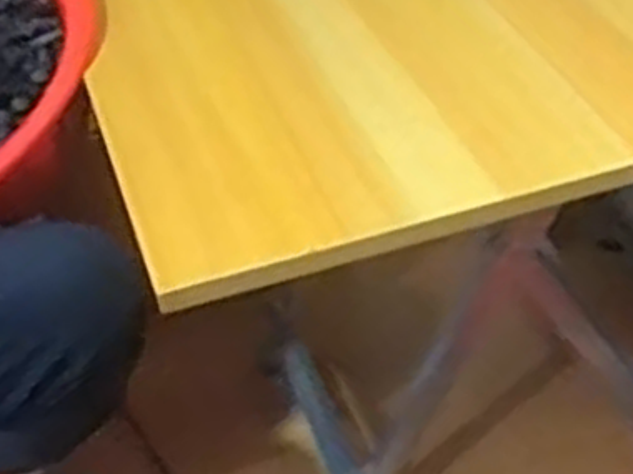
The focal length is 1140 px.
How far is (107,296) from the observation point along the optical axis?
769mm

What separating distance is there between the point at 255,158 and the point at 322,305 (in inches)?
20.52

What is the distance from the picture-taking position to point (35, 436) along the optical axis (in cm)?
82.0

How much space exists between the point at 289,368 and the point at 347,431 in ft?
0.313

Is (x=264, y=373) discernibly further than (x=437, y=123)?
Yes

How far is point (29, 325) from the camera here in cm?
77.2

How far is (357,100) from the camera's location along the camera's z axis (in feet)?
2.499

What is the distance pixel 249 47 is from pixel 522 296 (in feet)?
1.136

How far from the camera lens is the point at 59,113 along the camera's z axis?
81.0 centimetres

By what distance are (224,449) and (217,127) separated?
2.027 feet

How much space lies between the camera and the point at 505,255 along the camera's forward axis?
953mm

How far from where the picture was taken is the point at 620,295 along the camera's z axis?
4.405 ft

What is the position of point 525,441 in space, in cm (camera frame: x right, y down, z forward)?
(22.2, 21.8, 118.6)

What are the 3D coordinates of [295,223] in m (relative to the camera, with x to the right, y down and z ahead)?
(-0.011, -0.008, 0.666)

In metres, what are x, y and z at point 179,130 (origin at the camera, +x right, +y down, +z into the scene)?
(-0.086, -0.067, 0.739)

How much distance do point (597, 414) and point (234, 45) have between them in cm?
60.8

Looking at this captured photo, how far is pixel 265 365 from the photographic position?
4.102 feet

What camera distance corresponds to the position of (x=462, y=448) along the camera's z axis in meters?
1.187

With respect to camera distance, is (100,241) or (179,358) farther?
(179,358)

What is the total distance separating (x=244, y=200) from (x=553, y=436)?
2.069 ft
